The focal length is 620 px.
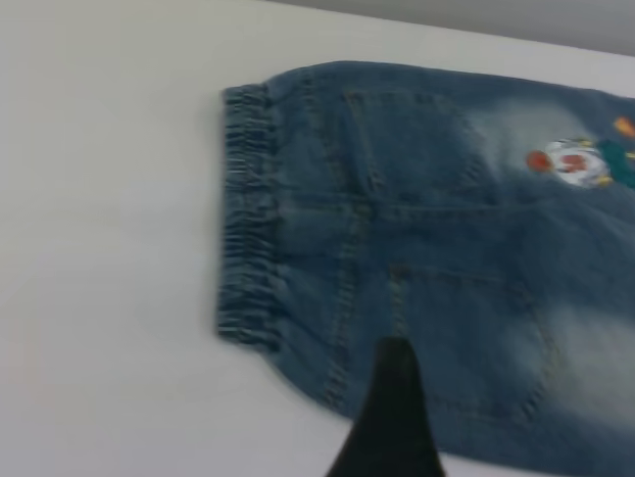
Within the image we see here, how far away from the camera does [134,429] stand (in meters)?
0.352

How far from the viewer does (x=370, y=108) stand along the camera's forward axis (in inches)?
19.83

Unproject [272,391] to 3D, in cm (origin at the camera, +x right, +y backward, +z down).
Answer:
(-2.7, -37.8, 9.3)

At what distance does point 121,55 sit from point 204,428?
29.3cm

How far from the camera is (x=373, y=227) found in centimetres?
44.8

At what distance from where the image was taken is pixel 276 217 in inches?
17.10

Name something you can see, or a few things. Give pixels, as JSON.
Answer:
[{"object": "waistband", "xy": [246, 218]}]

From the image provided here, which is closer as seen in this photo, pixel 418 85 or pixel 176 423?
pixel 176 423

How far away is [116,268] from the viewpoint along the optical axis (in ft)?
1.309

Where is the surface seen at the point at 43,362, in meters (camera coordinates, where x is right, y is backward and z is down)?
(-0.156, -0.361, 0.071)

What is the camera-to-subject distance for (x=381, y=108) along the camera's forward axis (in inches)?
19.93

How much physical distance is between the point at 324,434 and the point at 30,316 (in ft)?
0.612

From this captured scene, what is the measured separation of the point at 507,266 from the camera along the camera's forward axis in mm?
462

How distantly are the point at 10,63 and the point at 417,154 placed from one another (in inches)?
12.11

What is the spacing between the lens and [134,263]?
0.403 meters

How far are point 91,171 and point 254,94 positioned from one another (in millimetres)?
136
